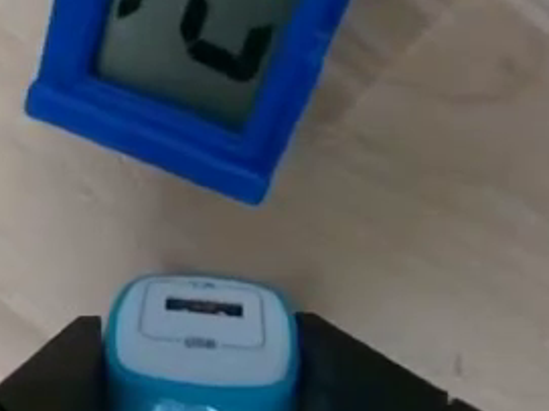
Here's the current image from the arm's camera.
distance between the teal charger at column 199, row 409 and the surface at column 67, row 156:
1.9 inches.
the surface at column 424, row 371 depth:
4.7 inches.
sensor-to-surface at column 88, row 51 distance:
3.4 inches.
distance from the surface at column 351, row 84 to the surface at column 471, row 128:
0.7 inches.
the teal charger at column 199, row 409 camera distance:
3.4 inches.
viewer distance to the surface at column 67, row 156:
4.2 inches.
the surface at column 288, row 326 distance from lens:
3.9 inches.
